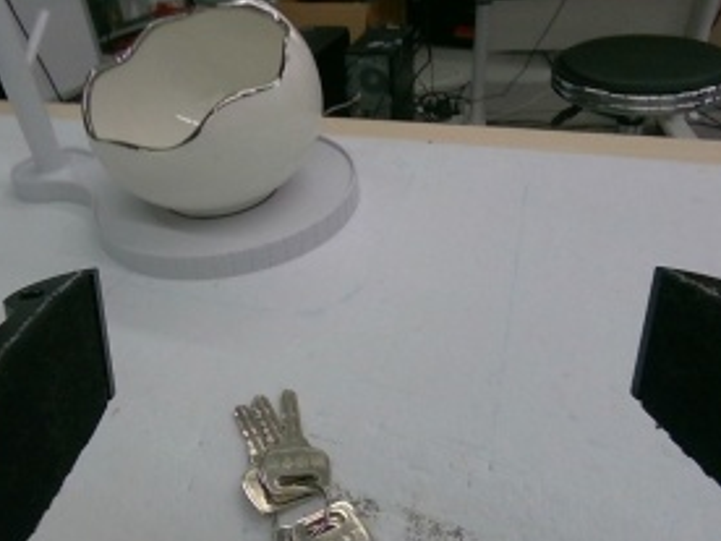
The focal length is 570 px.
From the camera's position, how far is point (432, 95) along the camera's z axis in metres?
2.102

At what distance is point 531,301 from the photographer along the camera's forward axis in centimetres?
27.6

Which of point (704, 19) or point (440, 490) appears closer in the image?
point (440, 490)

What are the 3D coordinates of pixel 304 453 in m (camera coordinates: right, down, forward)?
(-0.021, 0.066, 0.205)

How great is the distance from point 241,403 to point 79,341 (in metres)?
0.155

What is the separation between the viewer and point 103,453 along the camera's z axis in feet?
0.692

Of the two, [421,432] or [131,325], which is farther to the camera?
[131,325]

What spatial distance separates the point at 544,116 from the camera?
1.927 meters

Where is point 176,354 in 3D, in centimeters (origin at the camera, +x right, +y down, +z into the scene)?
(-8.5, 3.9, 25.5)

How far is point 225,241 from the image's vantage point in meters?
0.303

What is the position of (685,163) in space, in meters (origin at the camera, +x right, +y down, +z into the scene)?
(0.207, -0.069, 0.381)

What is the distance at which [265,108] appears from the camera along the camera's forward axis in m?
0.275

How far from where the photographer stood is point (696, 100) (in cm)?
98.8

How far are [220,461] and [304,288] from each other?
0.344 feet

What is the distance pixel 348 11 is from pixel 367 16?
0.305 ft

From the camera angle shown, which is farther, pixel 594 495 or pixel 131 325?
pixel 131 325

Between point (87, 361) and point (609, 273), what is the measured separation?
0.265m

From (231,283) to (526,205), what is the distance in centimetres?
17.9

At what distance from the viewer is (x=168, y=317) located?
275mm

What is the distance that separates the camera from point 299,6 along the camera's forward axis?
2563 millimetres

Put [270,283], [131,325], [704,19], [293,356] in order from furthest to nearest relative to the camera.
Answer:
[704,19] > [270,283] > [131,325] > [293,356]

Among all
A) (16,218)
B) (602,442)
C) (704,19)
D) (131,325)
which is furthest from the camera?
(704,19)

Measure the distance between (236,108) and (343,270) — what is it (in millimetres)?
99
